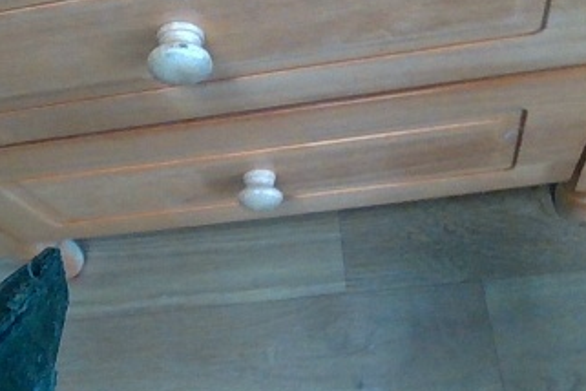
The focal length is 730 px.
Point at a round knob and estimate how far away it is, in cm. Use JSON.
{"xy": [181, 63], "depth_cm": 27.4}
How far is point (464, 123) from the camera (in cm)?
37.5
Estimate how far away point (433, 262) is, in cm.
55.7
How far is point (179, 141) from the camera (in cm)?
37.3
